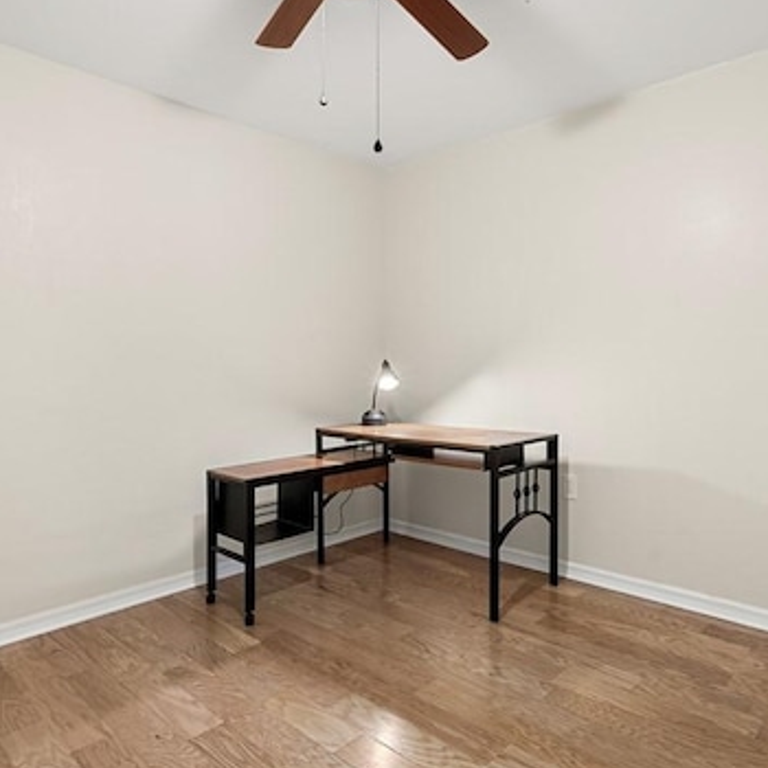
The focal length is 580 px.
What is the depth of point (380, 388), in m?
3.156
